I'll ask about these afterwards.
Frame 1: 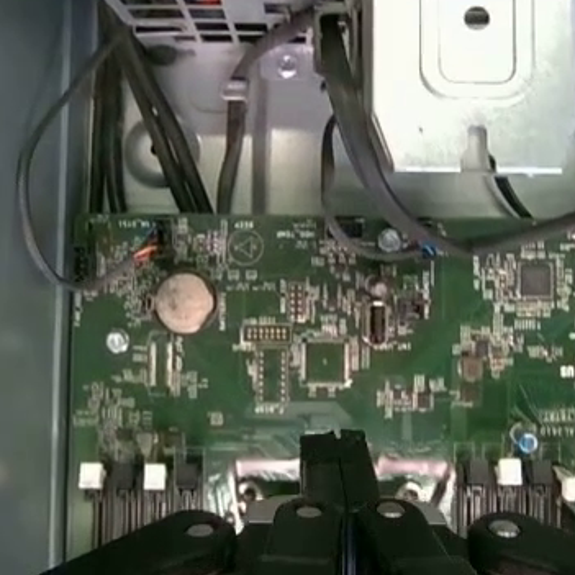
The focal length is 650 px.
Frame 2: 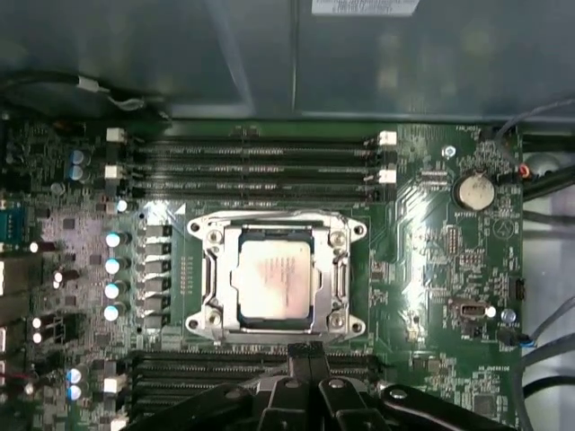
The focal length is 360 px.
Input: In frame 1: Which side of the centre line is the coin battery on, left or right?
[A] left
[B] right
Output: A
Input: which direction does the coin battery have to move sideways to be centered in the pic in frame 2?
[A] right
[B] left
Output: B
